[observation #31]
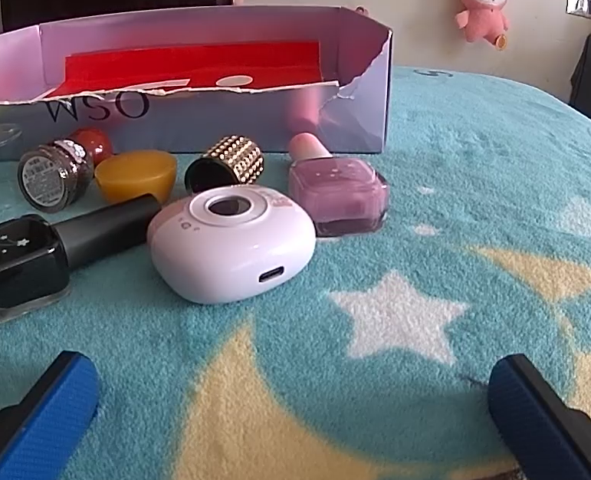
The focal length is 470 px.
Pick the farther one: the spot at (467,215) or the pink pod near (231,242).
It's the spot at (467,215).
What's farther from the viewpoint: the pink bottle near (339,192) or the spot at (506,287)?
The pink bottle near (339,192) is further away.
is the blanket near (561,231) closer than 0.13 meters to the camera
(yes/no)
No
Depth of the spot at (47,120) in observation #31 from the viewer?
It's roughly 0.220 meters from the lens.
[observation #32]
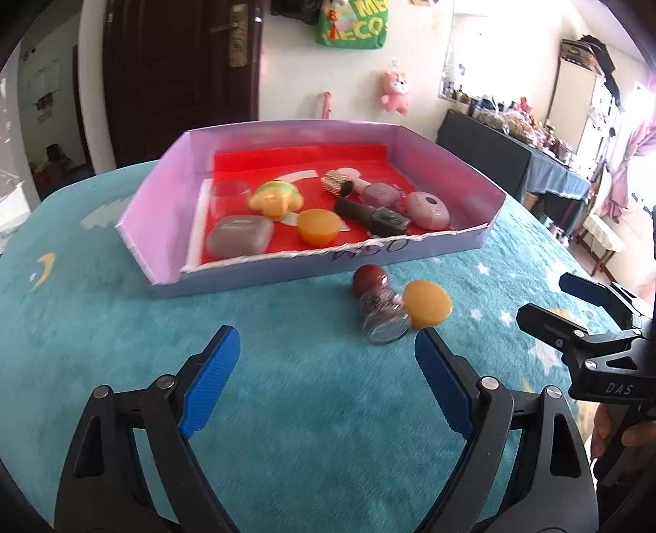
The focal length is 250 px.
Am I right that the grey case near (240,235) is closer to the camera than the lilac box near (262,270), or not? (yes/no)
No
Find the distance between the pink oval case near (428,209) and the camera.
About 0.230 meters.
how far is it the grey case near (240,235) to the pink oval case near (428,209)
Around 0.175 meters, point to point.
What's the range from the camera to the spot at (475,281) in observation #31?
The depth is 0.149 meters.
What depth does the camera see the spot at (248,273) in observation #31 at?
Looks like 0.131 meters.
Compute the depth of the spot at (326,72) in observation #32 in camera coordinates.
About 0.964 meters.
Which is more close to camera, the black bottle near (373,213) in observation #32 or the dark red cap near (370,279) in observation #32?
The nearer one is the dark red cap.
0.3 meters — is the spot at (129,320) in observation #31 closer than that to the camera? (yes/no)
Yes
